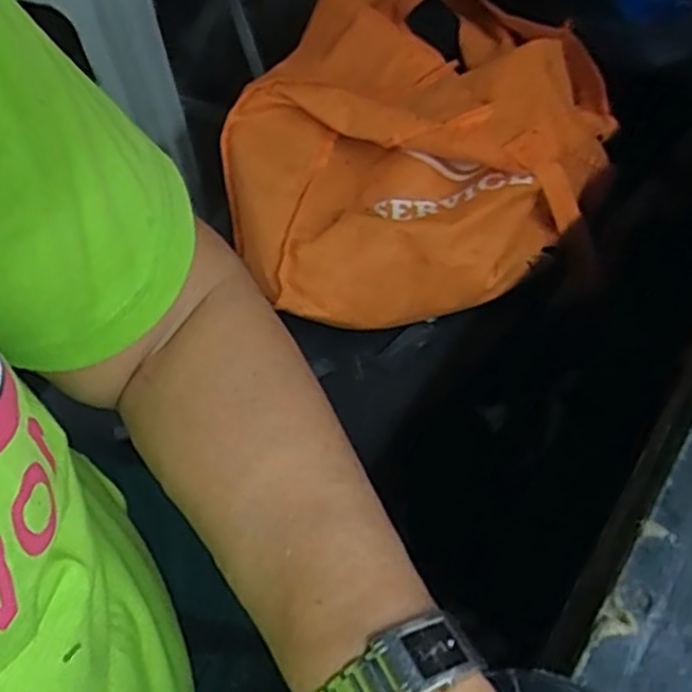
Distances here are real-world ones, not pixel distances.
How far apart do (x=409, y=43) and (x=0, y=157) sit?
49.1 centimetres

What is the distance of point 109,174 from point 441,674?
0.201 metres

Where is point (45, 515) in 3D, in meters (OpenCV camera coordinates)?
(-0.091, 0.051, 0.214)

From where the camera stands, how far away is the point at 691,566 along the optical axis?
268 mm

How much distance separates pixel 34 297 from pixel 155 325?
51mm

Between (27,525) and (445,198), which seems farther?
(445,198)

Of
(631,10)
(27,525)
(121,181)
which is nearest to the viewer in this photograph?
(27,525)

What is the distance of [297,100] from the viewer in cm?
59.9

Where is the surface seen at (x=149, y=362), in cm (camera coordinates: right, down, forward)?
(-8.0, 0.7, 29.4)

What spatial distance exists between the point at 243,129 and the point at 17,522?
45.8cm

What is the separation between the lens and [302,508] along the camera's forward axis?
26.0cm

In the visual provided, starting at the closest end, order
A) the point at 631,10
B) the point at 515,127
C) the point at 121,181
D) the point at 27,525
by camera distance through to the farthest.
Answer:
the point at 27,525 < the point at 121,181 < the point at 515,127 < the point at 631,10

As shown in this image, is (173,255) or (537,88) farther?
(537,88)

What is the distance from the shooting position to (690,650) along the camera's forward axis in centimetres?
25.7

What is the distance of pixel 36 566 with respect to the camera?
0.681 feet

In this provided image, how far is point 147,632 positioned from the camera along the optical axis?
323mm

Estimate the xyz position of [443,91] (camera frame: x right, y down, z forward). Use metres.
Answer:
(0.080, -0.210, 0.609)

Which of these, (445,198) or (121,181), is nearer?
(121,181)

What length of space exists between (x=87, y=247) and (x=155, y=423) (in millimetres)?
78

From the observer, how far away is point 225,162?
0.601m

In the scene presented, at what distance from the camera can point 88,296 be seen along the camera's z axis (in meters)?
0.257

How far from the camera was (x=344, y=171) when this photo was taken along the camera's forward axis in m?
0.605

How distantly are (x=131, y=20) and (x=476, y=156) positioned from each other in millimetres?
554
